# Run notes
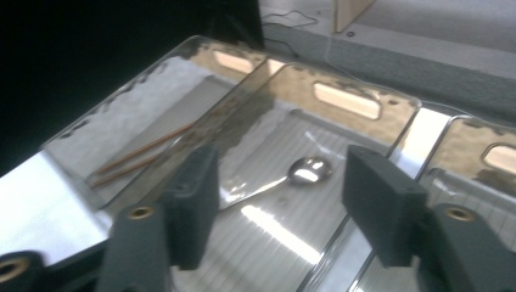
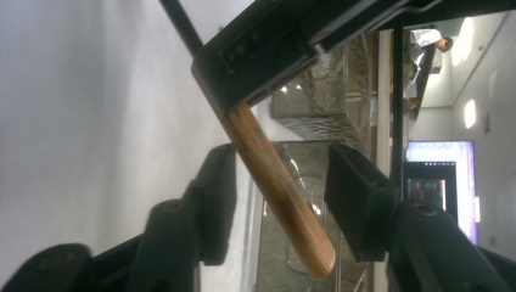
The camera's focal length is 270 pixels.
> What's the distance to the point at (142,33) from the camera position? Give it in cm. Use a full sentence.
The point at (142,33) sits 13.6 centimetres from the camera.
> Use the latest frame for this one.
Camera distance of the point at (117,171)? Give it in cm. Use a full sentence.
The range from the camera to the point at (117,171) is 12.4 centimetres.
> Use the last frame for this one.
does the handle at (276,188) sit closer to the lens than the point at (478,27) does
yes
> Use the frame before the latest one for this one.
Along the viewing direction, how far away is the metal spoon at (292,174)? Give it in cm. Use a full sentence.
By my estimate, the metal spoon at (292,174) is 30.6 centimetres from the camera.
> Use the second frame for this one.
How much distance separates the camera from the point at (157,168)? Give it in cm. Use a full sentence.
The range from the camera to the point at (157,168) is 14.5 centimetres.
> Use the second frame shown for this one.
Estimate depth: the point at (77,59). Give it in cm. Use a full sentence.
The distance between the lens and the point at (77,59) is 10.7 centimetres.
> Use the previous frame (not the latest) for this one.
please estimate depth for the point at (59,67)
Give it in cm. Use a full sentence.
The point at (59,67) has a depth from the camera of 63.7 centimetres.
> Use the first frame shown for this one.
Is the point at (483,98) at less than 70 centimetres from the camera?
no
